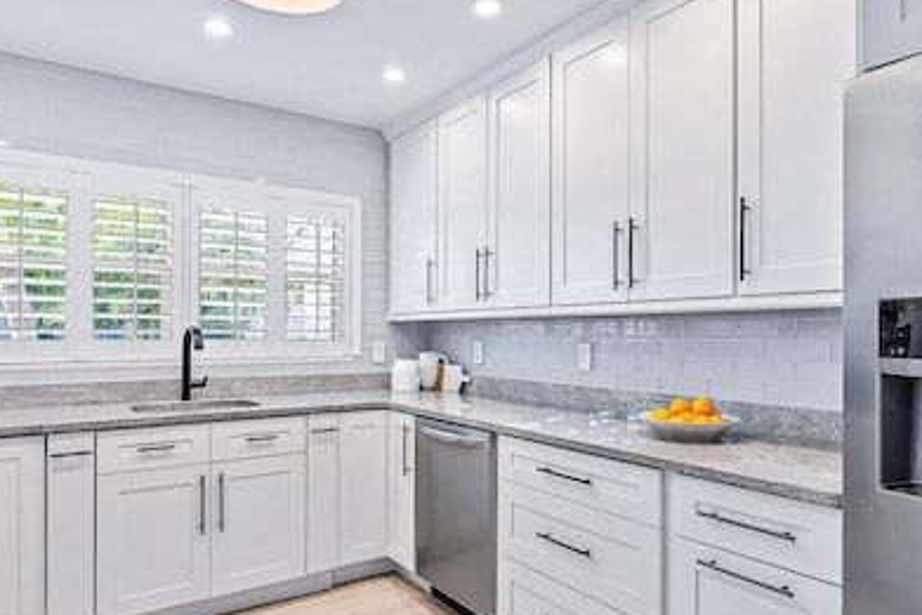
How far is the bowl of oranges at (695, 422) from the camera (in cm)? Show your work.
Endpoints: (642, 420), (738, 420)
Actual span ≈ 33.3 cm
Span in the image = 738 − 642 = 96 px
Focal length ≈ 650 px
Depth = focal length × actual span / span in the image = 650 × 33.3 / 96 = 225.5 cm
